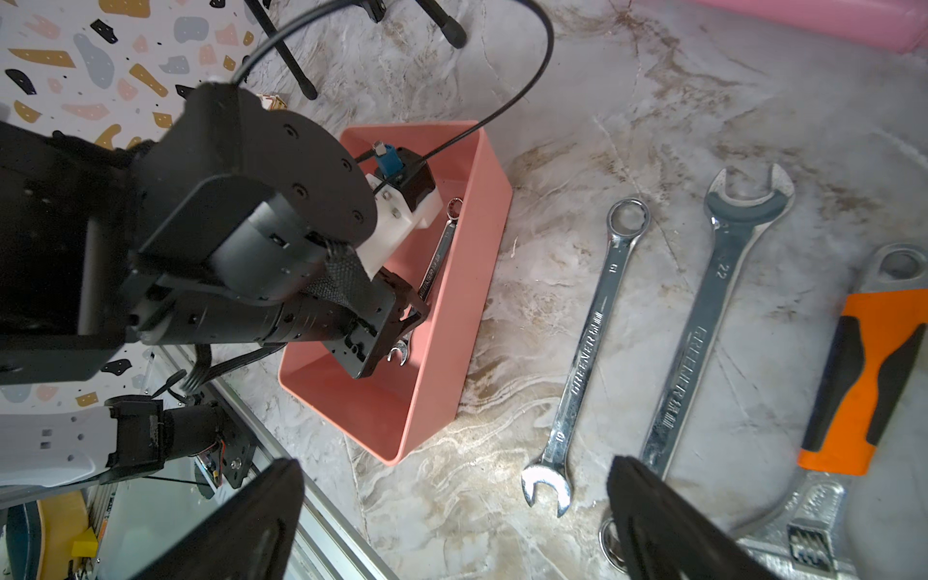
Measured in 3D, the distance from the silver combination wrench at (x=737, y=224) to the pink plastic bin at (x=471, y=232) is 0.17 metres.
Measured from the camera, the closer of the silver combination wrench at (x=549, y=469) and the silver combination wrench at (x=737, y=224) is the silver combination wrench at (x=737, y=224).
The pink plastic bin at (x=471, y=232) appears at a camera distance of 0.24 metres.
